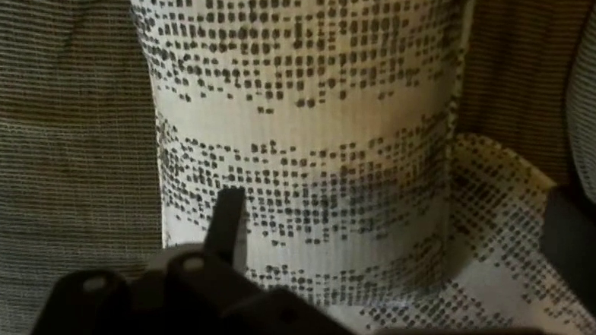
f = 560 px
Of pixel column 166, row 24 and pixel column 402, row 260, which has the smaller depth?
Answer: Pretty sure it's pixel column 166, row 24.
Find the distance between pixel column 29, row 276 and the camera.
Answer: That's 54.2 centimeters.
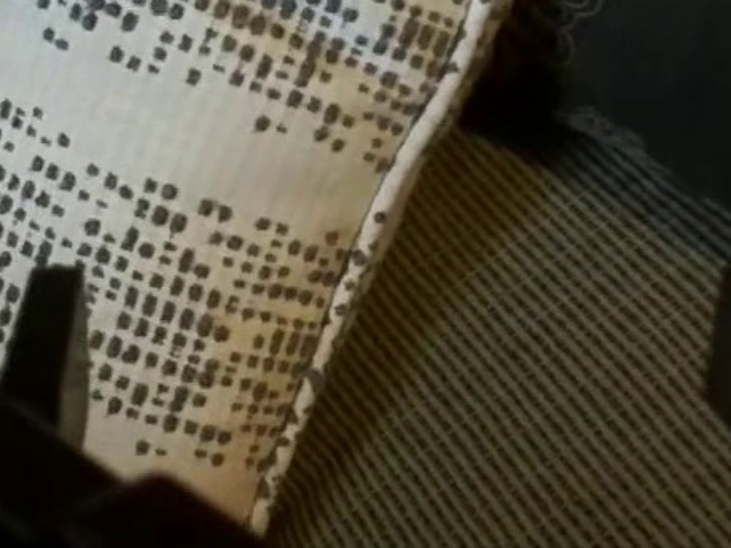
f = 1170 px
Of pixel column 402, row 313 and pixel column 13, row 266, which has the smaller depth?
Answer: Pretty sure it's pixel column 13, row 266.
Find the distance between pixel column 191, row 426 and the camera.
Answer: That's 40.1 centimeters.
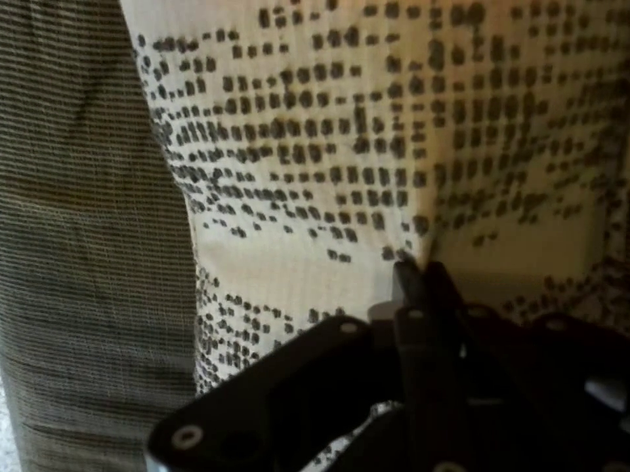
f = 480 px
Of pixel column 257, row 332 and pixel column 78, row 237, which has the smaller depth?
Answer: Pretty sure it's pixel column 257, row 332.
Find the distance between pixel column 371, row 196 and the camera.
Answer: That's 17.6 centimeters.
